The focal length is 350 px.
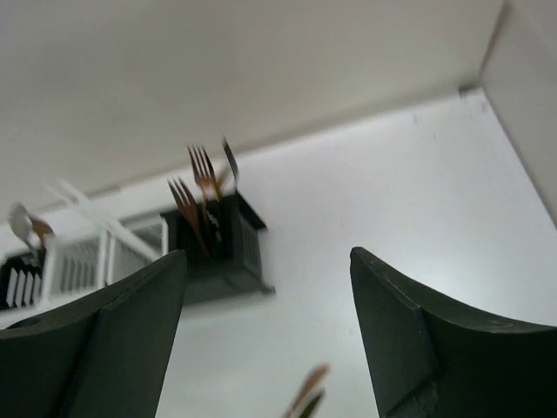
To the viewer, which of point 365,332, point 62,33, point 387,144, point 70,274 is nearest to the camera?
point 365,332

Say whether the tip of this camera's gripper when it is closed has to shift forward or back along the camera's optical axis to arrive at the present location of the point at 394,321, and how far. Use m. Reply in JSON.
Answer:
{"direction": "back", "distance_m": 0.057}

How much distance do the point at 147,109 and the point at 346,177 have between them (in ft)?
1.035

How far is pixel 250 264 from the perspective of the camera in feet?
1.401

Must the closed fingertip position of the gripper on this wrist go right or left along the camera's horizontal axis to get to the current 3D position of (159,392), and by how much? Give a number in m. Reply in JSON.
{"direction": "left", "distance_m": 0.036}

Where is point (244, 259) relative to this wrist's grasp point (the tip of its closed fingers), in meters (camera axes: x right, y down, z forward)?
(-0.036, 0.038, 0.256)

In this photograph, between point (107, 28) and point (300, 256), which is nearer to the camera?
point (107, 28)

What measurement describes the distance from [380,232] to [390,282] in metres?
0.407

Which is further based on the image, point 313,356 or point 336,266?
point 336,266

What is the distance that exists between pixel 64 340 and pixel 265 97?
1.605ft

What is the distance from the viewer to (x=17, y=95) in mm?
444

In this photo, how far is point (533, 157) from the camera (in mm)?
457

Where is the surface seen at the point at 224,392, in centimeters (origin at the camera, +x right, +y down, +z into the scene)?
(-7.6, 24.4, 46.0)

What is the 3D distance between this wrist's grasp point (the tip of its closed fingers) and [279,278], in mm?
364

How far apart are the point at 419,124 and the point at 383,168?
96 millimetres

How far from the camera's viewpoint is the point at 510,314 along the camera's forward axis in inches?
16.09

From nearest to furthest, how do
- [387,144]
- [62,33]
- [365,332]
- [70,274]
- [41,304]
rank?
[365,332] → [62,33] → [41,304] → [70,274] → [387,144]

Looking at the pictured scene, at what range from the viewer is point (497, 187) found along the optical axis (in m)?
0.472

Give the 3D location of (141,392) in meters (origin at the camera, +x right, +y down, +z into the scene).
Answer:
(-0.041, 0.053, 0.100)

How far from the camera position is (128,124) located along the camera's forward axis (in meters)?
0.519

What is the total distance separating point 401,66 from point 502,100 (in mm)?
157

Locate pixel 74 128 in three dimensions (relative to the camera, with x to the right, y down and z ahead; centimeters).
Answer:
(-30.9, -12.4, 51.0)

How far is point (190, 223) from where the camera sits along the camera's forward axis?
0.439 meters

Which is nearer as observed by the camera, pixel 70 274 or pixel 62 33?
pixel 62 33

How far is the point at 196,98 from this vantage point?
1.626ft

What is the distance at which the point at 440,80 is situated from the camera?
537 millimetres

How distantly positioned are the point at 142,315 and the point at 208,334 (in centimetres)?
42.9
